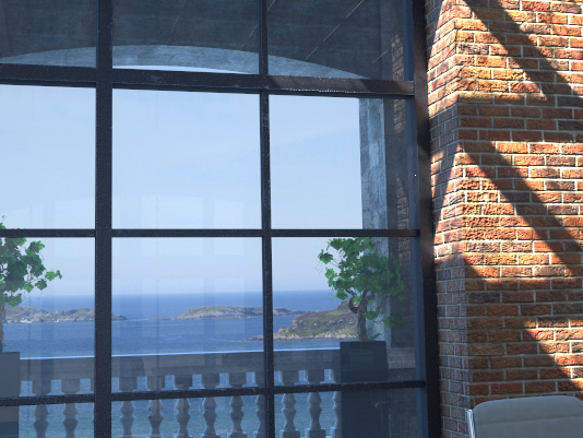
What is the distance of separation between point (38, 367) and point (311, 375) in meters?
1.41

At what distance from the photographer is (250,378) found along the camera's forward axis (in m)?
5.14

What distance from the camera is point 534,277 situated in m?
5.07

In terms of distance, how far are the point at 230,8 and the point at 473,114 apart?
1.45 metres

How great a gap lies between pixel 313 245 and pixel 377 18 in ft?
4.49

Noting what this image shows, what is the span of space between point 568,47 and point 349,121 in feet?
4.16

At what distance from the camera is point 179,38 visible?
5.23 metres

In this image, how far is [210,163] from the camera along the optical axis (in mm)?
5207

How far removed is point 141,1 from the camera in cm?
521

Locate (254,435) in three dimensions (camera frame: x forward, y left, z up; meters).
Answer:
(5.11, 0.19, -1.13)

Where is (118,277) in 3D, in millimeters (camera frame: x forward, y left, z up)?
(5029, 893, -303)

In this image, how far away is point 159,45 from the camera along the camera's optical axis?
205 inches

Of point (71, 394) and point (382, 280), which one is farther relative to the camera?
point (382, 280)

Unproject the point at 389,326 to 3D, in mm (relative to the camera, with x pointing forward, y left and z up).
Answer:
(5354, -541, -591)

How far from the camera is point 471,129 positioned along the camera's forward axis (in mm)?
5067

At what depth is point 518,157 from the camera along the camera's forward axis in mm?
5116

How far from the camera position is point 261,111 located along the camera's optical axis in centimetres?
529

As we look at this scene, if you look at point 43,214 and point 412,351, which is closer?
point 43,214

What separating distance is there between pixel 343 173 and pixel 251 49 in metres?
0.85

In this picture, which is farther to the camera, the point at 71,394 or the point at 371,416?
the point at 371,416

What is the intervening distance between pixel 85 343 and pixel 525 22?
2.89 m
